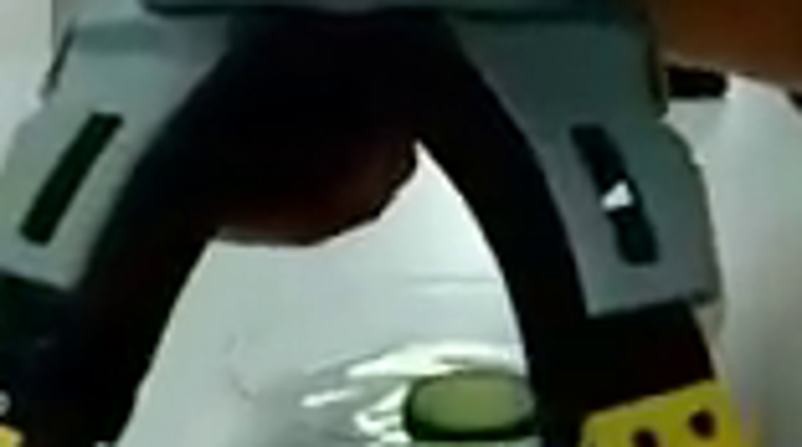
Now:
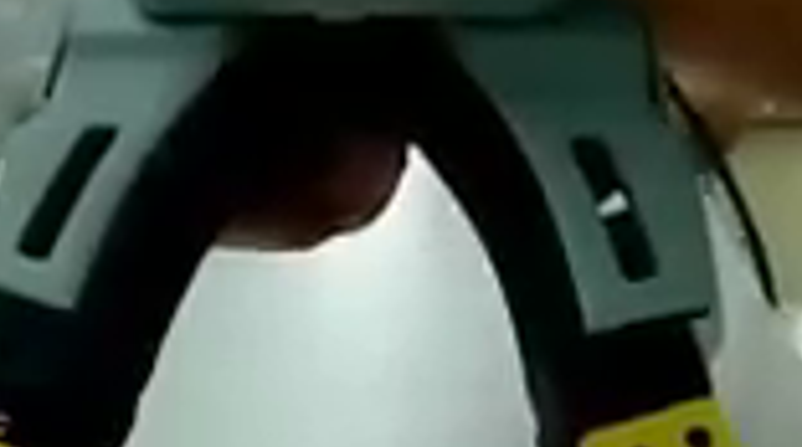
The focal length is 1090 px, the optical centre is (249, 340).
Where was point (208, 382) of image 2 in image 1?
hidden
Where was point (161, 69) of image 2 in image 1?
moved
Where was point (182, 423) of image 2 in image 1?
hidden
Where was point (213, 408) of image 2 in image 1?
hidden
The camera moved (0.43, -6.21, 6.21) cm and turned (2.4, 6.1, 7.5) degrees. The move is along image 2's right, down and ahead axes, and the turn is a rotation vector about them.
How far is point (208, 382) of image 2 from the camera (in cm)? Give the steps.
Same point in image 1: hidden, so can't triangulate
Estimated depth ≈ 40.0 cm
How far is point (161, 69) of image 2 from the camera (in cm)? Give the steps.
Same point in image 1: it moved, so can't triangulate
Estimated depth ≈ 18.2 cm
